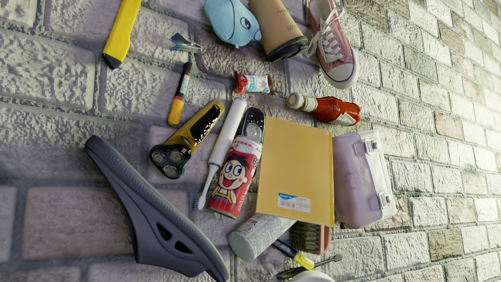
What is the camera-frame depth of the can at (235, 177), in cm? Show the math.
Edges: (251, 138), (221, 214)
Physical span across the line of sight: about 13.6 cm
Span in the image = sqrt((251 - 221)^2 + (214 - 138)^2) = 82 px
Focal length: about 360 px
Distance from the camera = focal length * physical span / span in the image = 360 * 13.6 / 82 = 59.7 cm
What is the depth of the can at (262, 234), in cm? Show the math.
Edges: (242, 259), (288, 218)
Physical span across the line of sight: about 11.0 cm
Span in the image = sqrt((288 - 242)^2 + (259 - 218)^2) = 62 px
Distance from the camera = focal length * physical span / span in the image = 360 * 11.0 / 62 = 63.9 cm
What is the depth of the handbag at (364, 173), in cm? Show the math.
Edges: (348, 133), (368, 224)
Physical span across the line of sight: about 20.5 cm
Span in the image = sqrt((368 - 348)^2 + (224 - 133)^2) = 93 px
Distance from the camera = focal length * physical span / span in the image = 360 * 20.5 / 93 = 79.4 cm
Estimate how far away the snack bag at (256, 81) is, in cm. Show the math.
Edges: (236, 82), (272, 83)
Physical span across the line of sight: about 7.1 cm
Span in the image = sqrt((272 - 236)^2 + (83 - 82)^2) = 36 px
Distance from the camera = focal length * physical span / span in the image = 360 * 7.1 / 36 = 71.0 cm
